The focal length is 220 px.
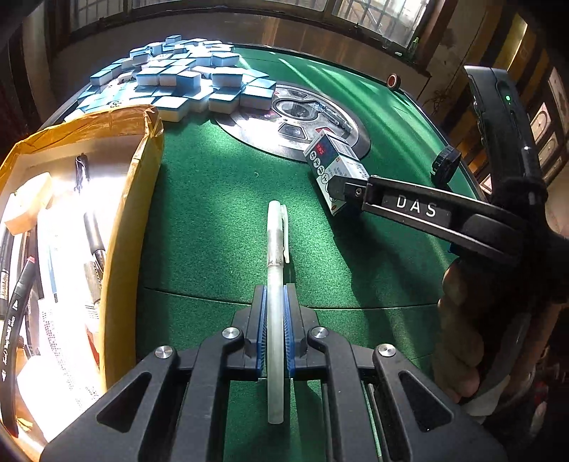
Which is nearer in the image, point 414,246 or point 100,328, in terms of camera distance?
point 100,328

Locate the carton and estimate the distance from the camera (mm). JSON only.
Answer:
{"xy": [330, 160], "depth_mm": 176}

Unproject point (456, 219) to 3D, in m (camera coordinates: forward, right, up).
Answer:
(0.063, 0.071, 0.005)

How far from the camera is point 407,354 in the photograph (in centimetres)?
13.7

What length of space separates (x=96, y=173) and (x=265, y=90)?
231 mm

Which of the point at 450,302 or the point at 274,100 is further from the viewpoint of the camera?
the point at 274,100

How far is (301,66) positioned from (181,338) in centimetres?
57.4

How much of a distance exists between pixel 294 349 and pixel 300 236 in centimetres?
10.9

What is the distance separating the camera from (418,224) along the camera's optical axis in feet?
0.254

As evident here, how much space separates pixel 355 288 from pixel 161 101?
295 mm

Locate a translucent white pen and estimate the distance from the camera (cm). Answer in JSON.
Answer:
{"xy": [275, 248], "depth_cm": 13.4}

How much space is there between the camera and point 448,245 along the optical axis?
210 mm

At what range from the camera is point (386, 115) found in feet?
1.193

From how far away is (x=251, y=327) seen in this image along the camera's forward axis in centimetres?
8.4

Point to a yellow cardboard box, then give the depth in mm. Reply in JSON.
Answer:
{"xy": [120, 227], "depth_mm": 93}

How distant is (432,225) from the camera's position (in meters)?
0.072

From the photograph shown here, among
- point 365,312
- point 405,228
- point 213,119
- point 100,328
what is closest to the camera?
point 100,328

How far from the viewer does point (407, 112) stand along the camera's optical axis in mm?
427

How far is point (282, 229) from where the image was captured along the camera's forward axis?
5.73 inches

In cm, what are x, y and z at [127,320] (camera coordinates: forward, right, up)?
(9.4, -8.0, -4.7)
